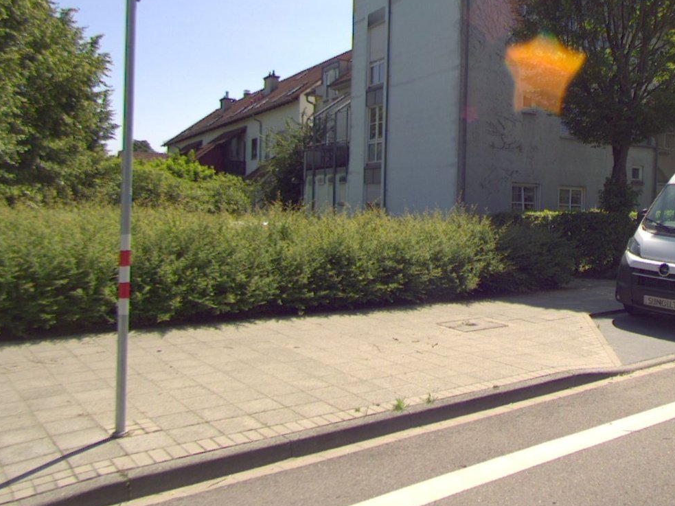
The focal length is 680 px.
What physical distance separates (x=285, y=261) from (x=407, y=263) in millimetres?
1877

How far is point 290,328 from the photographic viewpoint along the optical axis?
25.9ft

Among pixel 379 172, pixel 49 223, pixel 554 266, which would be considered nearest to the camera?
pixel 49 223

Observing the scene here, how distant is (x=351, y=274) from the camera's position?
31.2ft

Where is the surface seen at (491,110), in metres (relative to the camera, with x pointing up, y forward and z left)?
(4.13, 19.91, -4.62)

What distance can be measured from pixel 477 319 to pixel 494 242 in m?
2.67

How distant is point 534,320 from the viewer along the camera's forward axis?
877cm

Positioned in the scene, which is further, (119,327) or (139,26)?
(119,327)

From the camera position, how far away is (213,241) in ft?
28.9

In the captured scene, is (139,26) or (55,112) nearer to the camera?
(139,26)

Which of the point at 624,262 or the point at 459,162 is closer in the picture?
the point at 624,262

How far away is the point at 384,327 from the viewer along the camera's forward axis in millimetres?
8157

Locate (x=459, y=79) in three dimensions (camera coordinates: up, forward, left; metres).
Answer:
(4.87, 19.49, -3.59)

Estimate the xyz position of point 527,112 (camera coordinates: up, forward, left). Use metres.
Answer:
(4.20, 20.47, -5.89)

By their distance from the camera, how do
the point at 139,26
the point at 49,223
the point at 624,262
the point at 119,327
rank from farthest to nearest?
1. the point at 624,262
2. the point at 49,223
3. the point at 119,327
4. the point at 139,26

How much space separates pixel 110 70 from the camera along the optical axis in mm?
21651

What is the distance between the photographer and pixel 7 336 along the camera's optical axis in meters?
7.49

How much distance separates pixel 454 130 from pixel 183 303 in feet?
43.4

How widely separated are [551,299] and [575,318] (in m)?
1.56

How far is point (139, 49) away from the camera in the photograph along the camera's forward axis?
4555 millimetres

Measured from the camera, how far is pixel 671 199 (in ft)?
31.7

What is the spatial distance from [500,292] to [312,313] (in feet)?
12.6

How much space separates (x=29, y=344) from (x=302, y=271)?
3.23m
